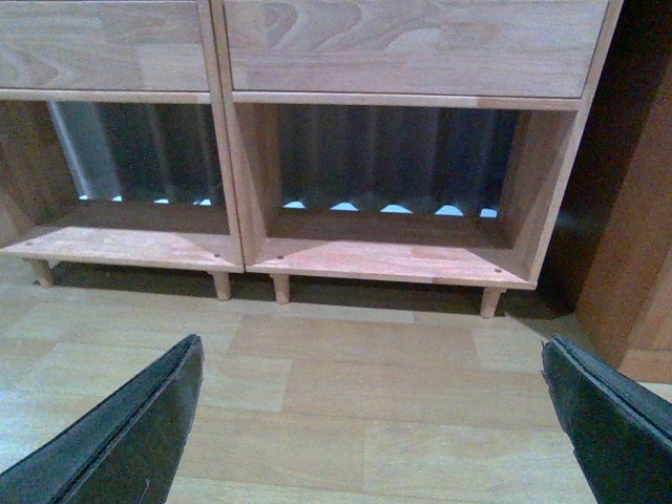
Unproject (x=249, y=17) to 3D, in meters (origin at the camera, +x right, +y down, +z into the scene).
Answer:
(-0.131, -0.363, 0.628)

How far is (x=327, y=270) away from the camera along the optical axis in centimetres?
88.5

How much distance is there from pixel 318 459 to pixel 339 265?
1.291ft

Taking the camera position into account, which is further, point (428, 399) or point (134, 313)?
point (134, 313)

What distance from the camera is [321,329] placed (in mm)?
891

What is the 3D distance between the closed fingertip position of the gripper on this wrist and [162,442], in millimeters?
48

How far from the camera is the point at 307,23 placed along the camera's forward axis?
0.618m

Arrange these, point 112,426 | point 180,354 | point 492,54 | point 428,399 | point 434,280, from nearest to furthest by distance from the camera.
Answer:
1. point 112,426
2. point 180,354
3. point 492,54
4. point 428,399
5. point 434,280

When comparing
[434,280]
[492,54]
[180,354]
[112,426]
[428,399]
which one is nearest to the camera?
[112,426]

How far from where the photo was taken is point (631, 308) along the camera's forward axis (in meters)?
0.724

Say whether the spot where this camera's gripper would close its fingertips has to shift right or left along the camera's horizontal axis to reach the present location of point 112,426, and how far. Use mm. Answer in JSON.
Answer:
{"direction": "left", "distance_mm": 45}

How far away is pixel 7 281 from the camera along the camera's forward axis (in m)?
1.021

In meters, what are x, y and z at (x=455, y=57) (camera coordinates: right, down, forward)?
(0.177, -0.298, 0.618)

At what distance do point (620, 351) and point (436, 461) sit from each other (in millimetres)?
406

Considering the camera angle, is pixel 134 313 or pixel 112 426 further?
pixel 134 313

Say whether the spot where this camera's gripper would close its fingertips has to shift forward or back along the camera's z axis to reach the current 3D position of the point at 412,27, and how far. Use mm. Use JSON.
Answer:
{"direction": "forward", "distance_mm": 501}

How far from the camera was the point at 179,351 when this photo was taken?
0.300ft

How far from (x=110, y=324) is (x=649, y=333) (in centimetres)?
104.6

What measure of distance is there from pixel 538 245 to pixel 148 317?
0.825 m

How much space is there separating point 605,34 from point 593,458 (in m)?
0.696

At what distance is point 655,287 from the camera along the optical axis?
0.669 metres

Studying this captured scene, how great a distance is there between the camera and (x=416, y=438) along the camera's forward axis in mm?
680

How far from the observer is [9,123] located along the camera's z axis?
875mm

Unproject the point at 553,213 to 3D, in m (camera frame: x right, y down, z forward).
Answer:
(0.395, -0.079, 0.753)

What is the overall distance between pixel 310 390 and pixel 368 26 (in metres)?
0.606

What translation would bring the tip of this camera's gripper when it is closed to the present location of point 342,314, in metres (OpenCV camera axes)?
(0.007, 0.104, 0.829)

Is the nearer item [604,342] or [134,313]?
[604,342]
